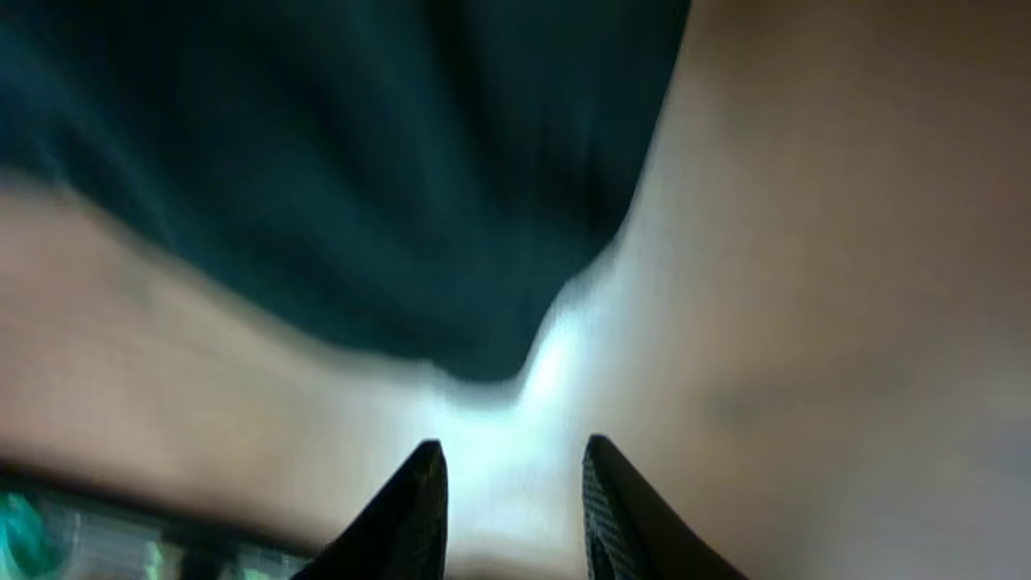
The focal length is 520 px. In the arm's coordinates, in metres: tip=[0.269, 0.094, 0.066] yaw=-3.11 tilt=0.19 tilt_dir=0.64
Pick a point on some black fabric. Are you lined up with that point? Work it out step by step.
Black fabric: at (374, 152)
Spot straight below the gripper: (552, 271)
Offset right in the image ≈ -0.053 m
Offset up in the image ≈ 0.036 m
Image right, in the arm's axes = (cos(yaw), sin(yaw)) = (cos(-3.11), sin(-3.11)) = (-1.000, -0.032)
Image up, in the arm's axes = (-sin(yaw), cos(yaw)) = (0.032, -1.000)
Move = offset right · image right + offset up · image up = -0.053 · (-1.000, -0.032) + 0.036 · (0.032, -1.000) = (0.054, -0.034) m
Target = tip + move = (0.269, 0.094) + (0.054, -0.034) = (0.323, 0.060) m
Length of the move = √(0.054² + (-0.034)²) = 0.064 m
Lined up (within 0.02 m)? 0.064 ≥ 0.02, so no
